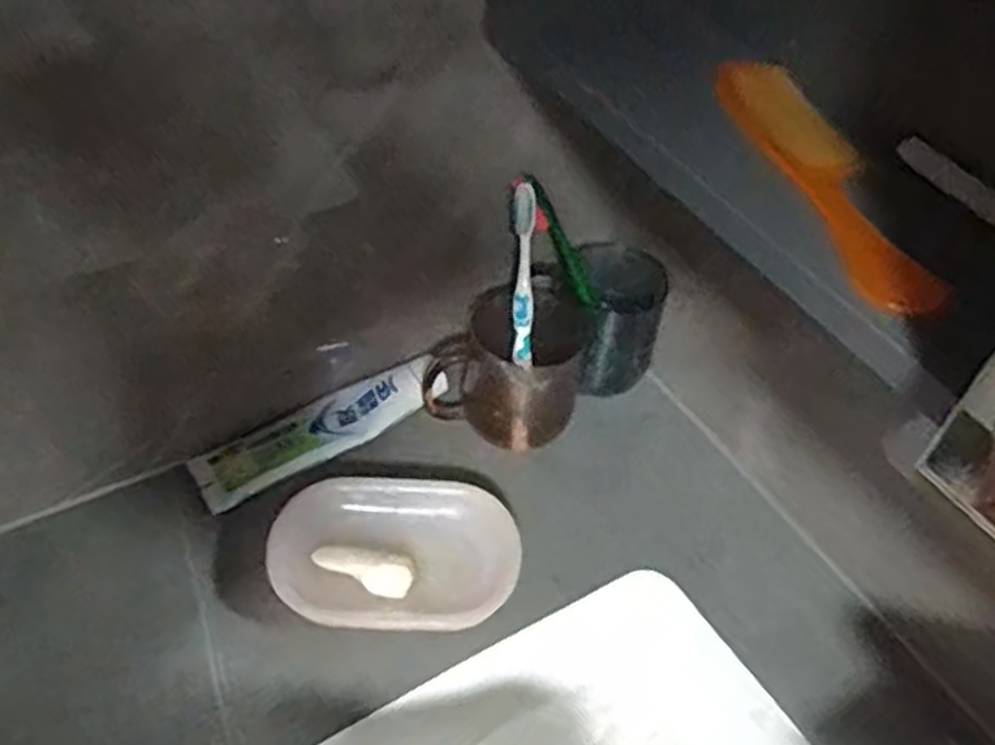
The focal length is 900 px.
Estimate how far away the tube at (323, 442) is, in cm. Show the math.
Opposite edges: (191, 476), (432, 360)
True size ≈ 20.3 cm
Size in the image = √((432 − 191)² + (476 − 360)²) = 267 px
Depth = focal length × true size / size in the image = 900 × 20.3 / 267 = 68.4 cm
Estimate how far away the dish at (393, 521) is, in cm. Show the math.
Opposite edges: (264, 548), (523, 558)
True size ≈ 17.1 cm
Size in the image = √((523 − 264)² + (558 − 548)²) = 259 px
Depth = focal length × true size / size in the image = 900 × 17.1 / 259 = 59.4 cm
